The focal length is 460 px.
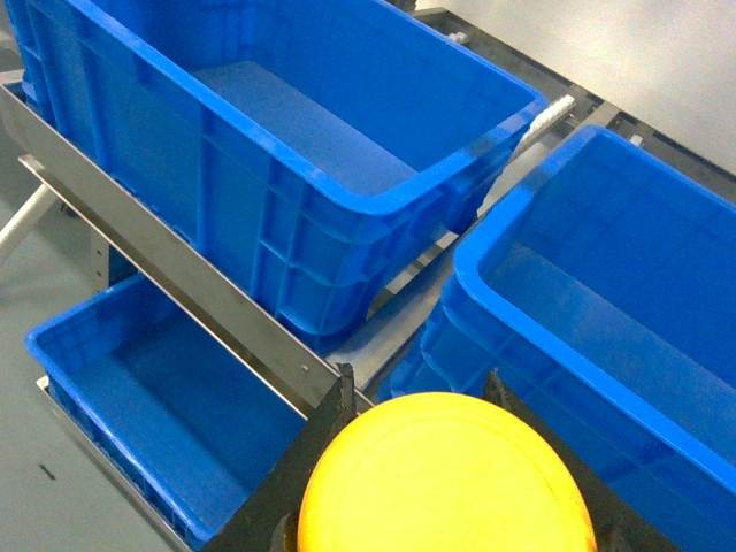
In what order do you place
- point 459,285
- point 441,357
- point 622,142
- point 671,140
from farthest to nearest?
1. point 671,140
2. point 622,142
3. point 441,357
4. point 459,285

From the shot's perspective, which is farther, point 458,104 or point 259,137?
point 458,104

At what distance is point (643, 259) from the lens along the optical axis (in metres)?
0.484

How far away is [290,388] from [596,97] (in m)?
0.941

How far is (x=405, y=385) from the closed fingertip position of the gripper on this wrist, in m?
0.240

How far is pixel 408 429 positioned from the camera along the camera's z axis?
0.069 m

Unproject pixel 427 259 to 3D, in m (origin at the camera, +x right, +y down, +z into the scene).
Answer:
(0.057, -0.028, 0.503)

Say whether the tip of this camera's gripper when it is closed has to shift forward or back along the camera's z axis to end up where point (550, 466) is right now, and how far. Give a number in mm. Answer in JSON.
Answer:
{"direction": "back", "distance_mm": 33}

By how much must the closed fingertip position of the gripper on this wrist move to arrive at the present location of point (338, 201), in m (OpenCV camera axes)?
(-0.029, -0.069, 0.157)

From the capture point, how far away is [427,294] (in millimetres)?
432

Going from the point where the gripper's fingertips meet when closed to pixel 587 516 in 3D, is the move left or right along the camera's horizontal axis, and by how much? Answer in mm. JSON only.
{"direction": "right", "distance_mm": 20}

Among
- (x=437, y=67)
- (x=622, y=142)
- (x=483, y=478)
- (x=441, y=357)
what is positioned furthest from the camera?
(x=437, y=67)

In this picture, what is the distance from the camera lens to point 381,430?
7.0 centimetres

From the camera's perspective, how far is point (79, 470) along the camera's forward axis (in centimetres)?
83.6

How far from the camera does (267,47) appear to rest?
0.626m

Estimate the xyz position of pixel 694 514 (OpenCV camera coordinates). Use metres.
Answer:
(0.160, 0.116, 0.228)

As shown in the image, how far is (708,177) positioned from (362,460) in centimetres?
112.9

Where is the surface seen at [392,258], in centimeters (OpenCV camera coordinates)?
(1.3, -2.0, 35.3)

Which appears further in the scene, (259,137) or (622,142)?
(622,142)

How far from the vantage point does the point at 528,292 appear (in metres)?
0.504

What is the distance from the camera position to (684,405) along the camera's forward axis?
46.7 centimetres

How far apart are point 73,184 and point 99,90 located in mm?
145

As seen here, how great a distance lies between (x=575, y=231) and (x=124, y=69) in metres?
0.454

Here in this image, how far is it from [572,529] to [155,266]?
1.543 feet

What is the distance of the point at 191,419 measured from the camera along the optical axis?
81.3 cm

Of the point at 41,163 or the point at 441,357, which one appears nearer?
the point at 441,357

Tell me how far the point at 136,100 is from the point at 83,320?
52.5cm
